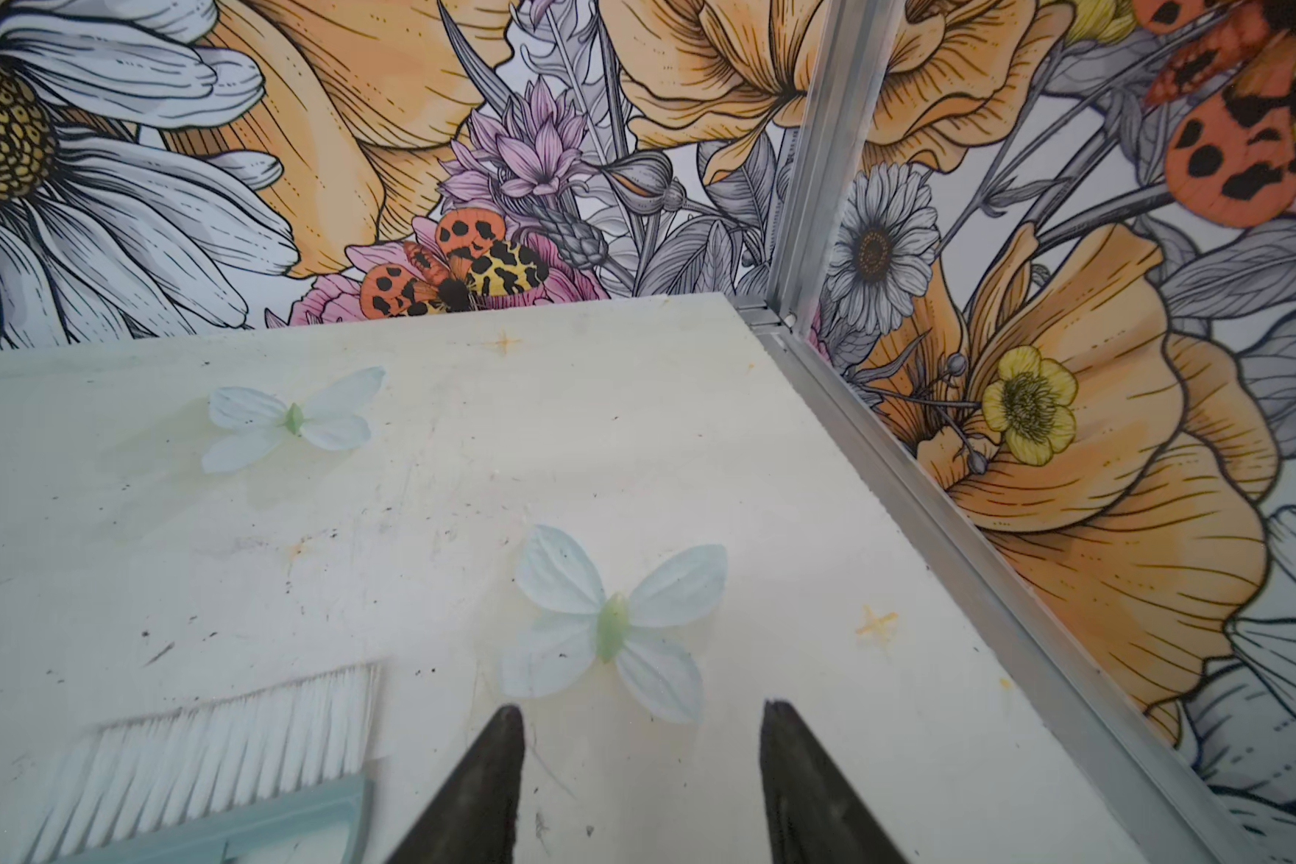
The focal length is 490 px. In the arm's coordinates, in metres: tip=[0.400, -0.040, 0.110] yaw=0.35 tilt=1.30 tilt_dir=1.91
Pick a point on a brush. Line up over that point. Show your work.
Brush: at (218, 737)
Going straight down, the gripper lands at: (626, 859)
Error right in the image ~ -0.153 m
Error up in the image ~ 0.035 m
Image right, in the arm's axes = (cos(yaw), sin(yaw)) = (cos(0.35), sin(0.35)) = (0.939, 0.343)
Image up, in the arm's axes = (-sin(yaw), cos(yaw)) = (-0.343, 0.939)
Move = error right * image right + error up * image up = -0.153 * (0.939, 0.343) + 0.035 * (-0.343, 0.939) = (-0.156, -0.020) m
Goal = tip + move = (0.400, -0.040) + (-0.156, -0.020) = (0.244, -0.060) m
Length of the move = sqrt((-0.156)**2 + (-0.020)**2) = 0.157 m
Lined up before the move (within 0.02 m)? 0.157 >= 0.02, so no
